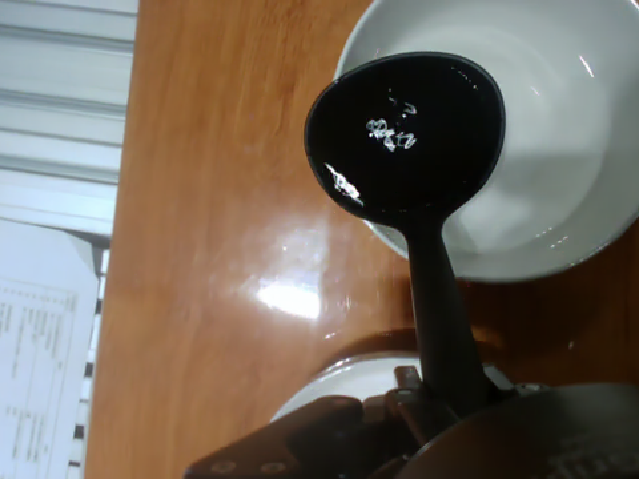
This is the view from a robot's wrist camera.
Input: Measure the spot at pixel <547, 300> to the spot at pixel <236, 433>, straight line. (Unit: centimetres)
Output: 22.7 cm or so.
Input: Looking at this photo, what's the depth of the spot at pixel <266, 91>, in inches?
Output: Approximately 16.1 in.
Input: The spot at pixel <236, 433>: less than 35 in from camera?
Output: Yes.
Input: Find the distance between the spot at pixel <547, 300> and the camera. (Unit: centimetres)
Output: The camera is 39.1 cm from the spot at pixel <547, 300>.
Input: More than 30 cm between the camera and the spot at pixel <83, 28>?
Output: Yes.
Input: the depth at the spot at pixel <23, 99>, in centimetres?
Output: About 42.9 cm from the camera.
